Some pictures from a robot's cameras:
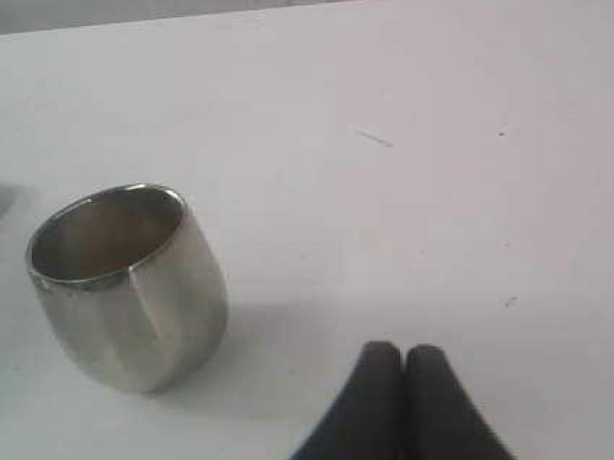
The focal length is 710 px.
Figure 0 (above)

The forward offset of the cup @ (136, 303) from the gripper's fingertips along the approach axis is 0.163 m.
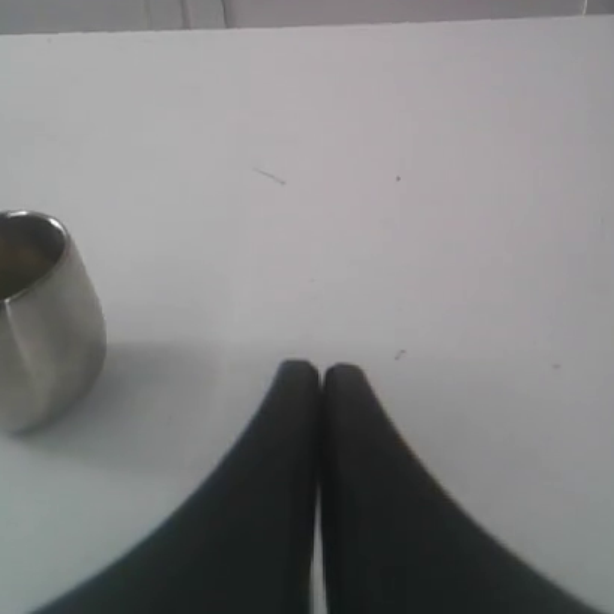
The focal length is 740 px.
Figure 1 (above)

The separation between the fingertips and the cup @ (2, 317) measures 0.207 m.
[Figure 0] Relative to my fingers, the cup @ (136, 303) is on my left.
